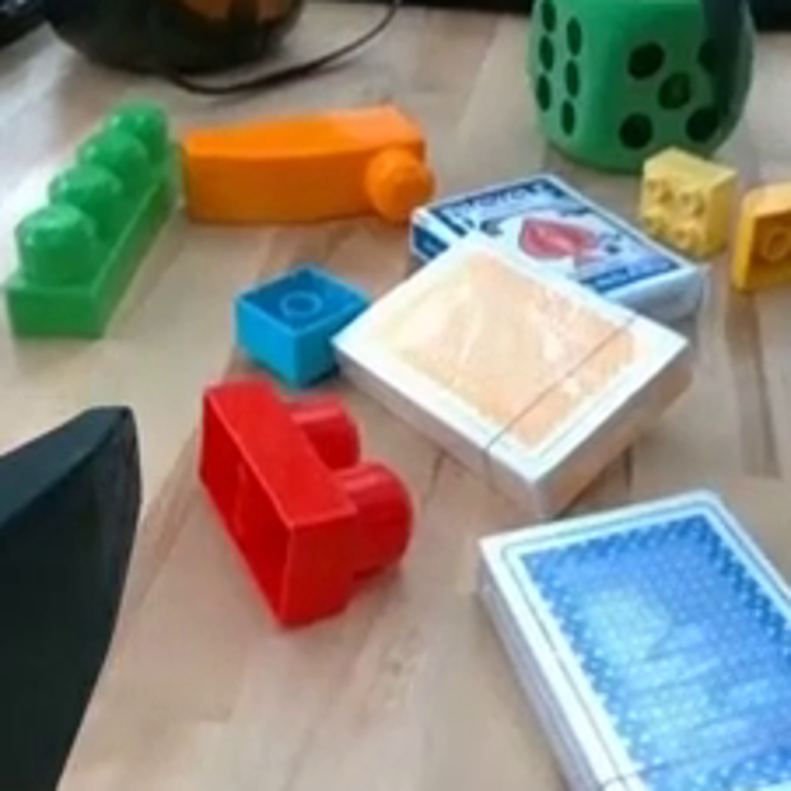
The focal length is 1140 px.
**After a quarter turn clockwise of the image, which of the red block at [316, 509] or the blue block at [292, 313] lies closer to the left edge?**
the red block

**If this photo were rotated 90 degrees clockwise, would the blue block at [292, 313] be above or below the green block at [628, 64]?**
above

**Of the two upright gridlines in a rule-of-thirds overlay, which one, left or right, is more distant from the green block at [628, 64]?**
left

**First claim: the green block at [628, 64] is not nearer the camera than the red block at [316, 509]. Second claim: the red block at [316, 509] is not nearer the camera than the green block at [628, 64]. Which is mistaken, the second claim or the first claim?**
the second claim

